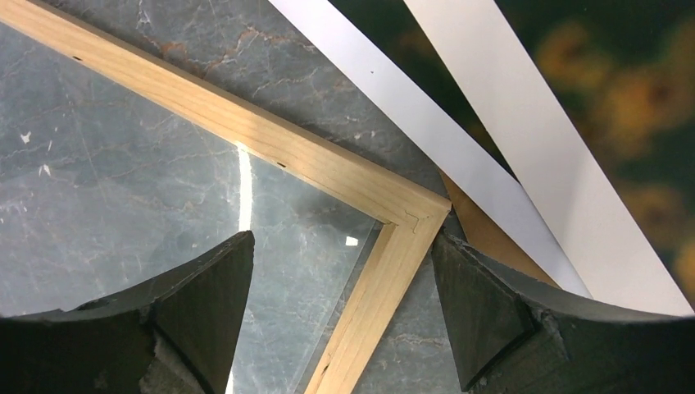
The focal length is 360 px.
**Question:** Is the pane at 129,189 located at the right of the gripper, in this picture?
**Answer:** No.

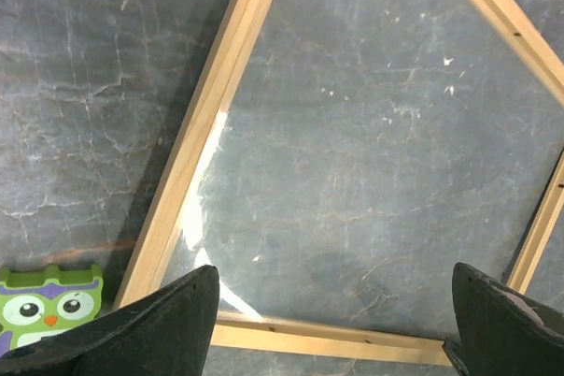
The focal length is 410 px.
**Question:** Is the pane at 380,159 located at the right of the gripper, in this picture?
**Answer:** Yes.

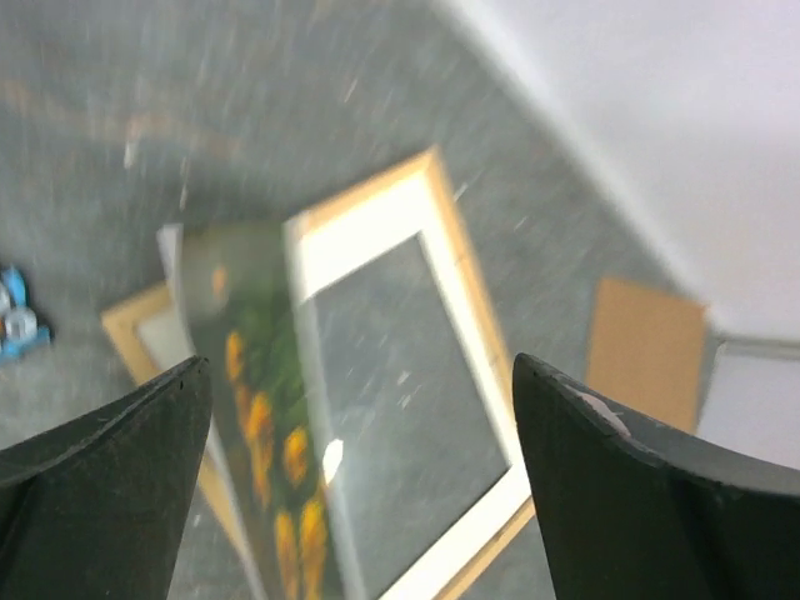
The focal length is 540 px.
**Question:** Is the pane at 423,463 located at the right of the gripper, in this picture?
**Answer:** Yes.

